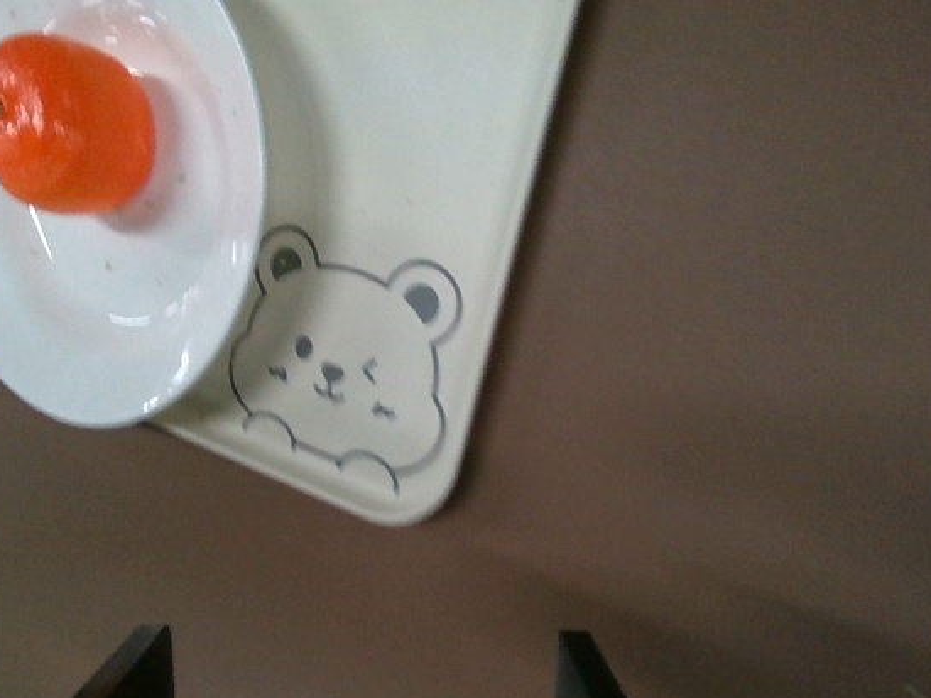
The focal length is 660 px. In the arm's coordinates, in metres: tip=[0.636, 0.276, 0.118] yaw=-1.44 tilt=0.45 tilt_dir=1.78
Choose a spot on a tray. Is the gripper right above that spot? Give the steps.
Tray: at (409, 203)
Going straight down, the gripper lands at: (510, 510)
Gap right in the image ≈ -0.043 m
Gap up in the image ≈ 0.127 m
Image right, in the arm's axes = (cos(yaw), sin(yaw)) = (cos(-1.44), sin(-1.44)) = (0.130, -0.991)
Image up, in the arm's axes = (-sin(yaw), cos(yaw)) = (0.991, 0.130)
Move = gap right × image right + gap up × image up = -0.043 × (0.130, -0.991) + 0.127 × (0.991, 0.130) = (0.120, 0.059) m
Goal = tip + move = (0.636, 0.276) + (0.120, 0.059) = (0.756, 0.335) m
Distance to move = √(0.120² + 0.059²) = 0.134 m
Lined up (within 0.02 m)? 0.134 ≥ 0.02, so no
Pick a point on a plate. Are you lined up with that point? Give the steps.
Plate: at (124, 323)
Going straight down, the gripper lands at: (510, 510)
Gap right in the image ≈ -0.210 m
Gap up in the image ≈ 0.078 m
Image right, in the arm's axes = (cos(yaw), sin(yaw)) = (cos(-1.44), sin(-1.44)) = (0.130, -0.991)
Image up, in the arm's axes = (-sin(yaw), cos(yaw)) = (0.991, 0.130)
Move = gap right × image right + gap up × image up = -0.210 × (0.130, -0.991) + 0.078 × (0.991, 0.130) = (0.050, 0.218) m
Goal = tip + move = (0.636, 0.276) + (0.050, 0.218) = (0.686, 0.494) m
Distance to move = √(0.050² + 0.218²) = 0.224 m
Lined up (within 0.02 m)? 0.224 ≥ 0.02, so no
